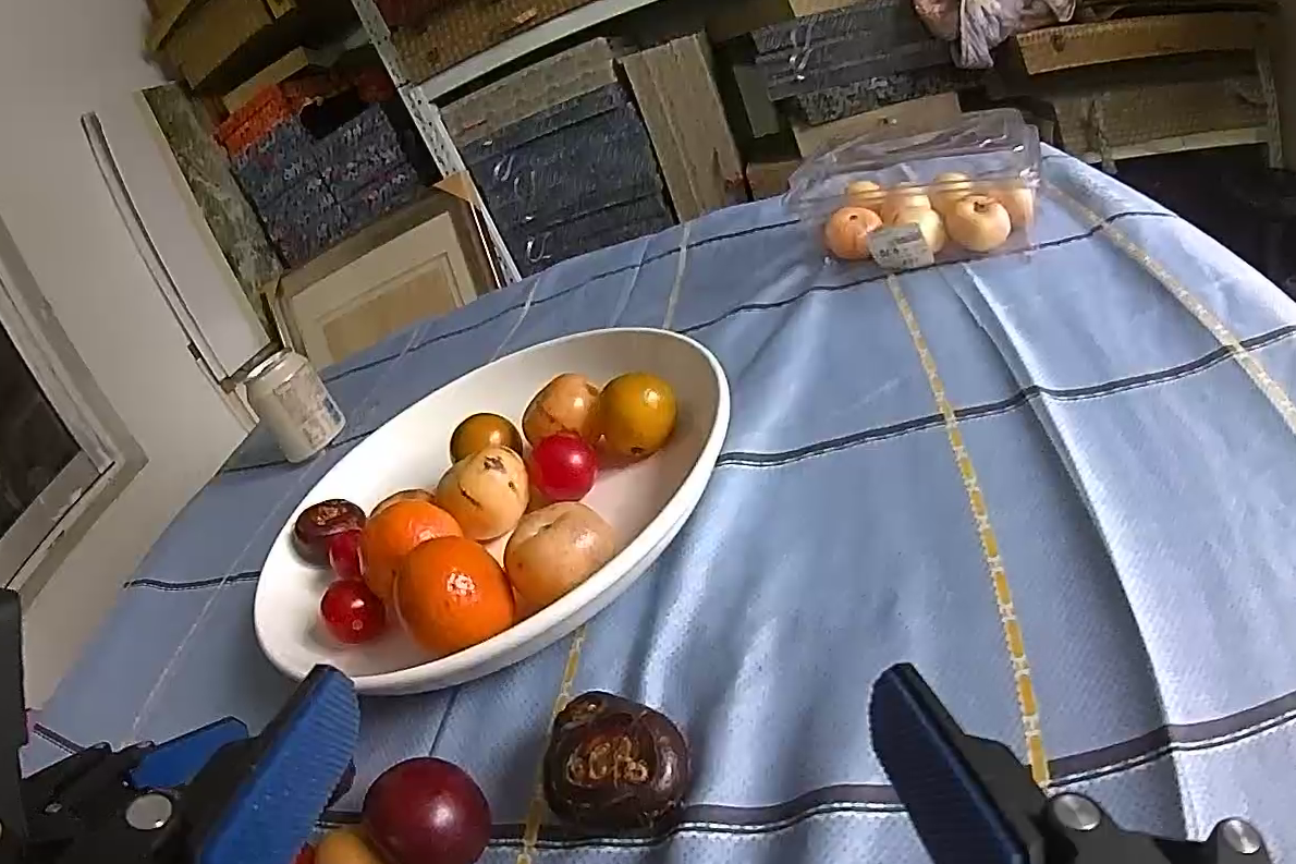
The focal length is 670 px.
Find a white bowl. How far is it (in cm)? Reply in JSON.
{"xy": [285, 617], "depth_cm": 30.0}
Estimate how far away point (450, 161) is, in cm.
132.8
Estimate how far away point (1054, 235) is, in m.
0.34
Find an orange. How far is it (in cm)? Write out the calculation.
Pixel: (455, 597)
Endpoints: (397, 612), (503, 572)
Span in the image = √((503 − 397)² + (612 − 572)²) = 113 px
Physical span ≈ 4.1 cm
Depth = focal length × physical span / span in the image = 670 × 4.1 / 113 = 24.3 cm
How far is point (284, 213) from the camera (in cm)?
152.4
